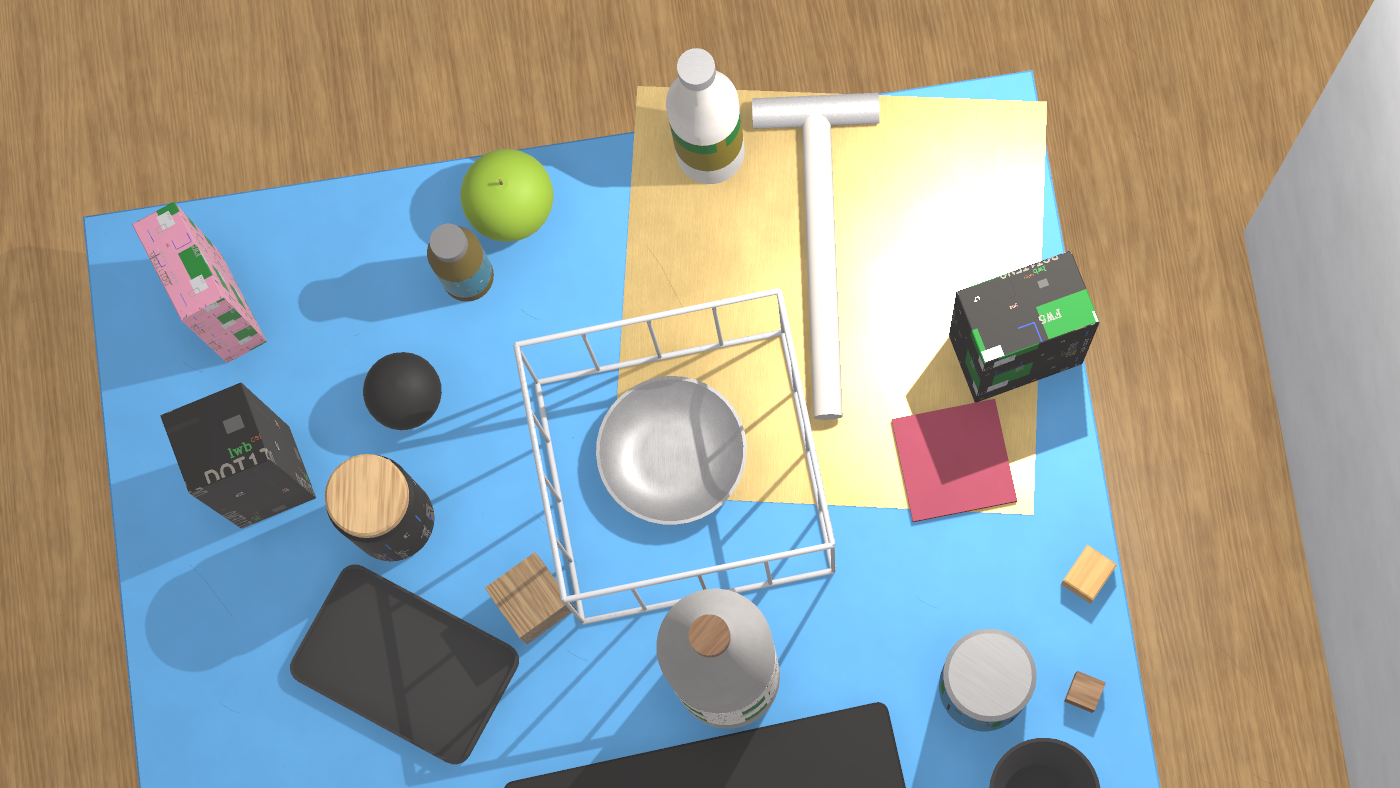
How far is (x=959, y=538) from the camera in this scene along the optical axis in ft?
7.338

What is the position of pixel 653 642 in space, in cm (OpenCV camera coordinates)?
(-3.9, 21.0, 223.3)

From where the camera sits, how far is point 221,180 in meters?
3.133

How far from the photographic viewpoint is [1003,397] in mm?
2258

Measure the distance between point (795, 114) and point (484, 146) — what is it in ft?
2.949

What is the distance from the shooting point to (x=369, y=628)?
7.366ft

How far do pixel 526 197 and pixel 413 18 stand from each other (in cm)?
97.7

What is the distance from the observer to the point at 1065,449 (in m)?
2.247

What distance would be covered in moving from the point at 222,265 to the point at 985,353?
26.20 inches

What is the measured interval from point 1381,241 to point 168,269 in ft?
3.549

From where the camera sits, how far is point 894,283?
7.492 feet

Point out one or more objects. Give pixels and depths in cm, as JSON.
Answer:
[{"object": "box", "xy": [238, 456], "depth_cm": 209.2}, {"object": "block", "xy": [1084, 691], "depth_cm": 218.0}]

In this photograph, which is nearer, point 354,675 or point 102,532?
point 354,675

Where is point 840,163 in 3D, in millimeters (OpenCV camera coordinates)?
(123, -201, 2308)

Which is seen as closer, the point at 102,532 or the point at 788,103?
the point at 788,103

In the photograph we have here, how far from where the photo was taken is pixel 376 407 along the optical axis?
7.319 feet

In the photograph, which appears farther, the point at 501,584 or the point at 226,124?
the point at 226,124

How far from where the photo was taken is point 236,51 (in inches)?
124.61
